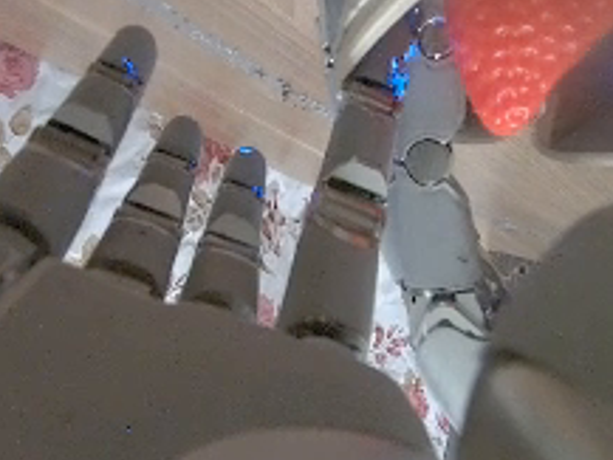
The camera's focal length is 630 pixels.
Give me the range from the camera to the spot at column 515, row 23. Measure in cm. 13 cm
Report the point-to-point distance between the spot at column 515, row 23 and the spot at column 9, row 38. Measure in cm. 45 cm
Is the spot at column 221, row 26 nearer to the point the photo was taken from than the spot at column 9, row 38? yep
